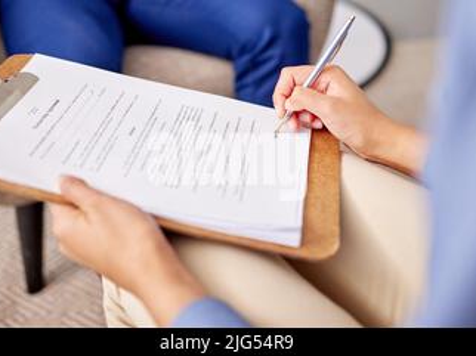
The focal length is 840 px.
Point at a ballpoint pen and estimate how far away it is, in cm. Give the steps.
Location: (321, 65)
Opposite edges: (275, 135), (354, 16)
Apparent size = √((354 - 275)² + (135 - 16)²) = 143 px
True size ≈ 11.1 cm
Depth = focal length · true size / apparent size = 840 · 11.1 / 143 = 65.2 cm
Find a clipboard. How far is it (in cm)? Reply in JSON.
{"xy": [21, 83], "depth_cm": 64.9}
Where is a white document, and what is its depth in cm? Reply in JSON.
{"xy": [148, 149], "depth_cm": 61.7}
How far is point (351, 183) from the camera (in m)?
0.65
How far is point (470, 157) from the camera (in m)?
0.42
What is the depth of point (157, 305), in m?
0.54
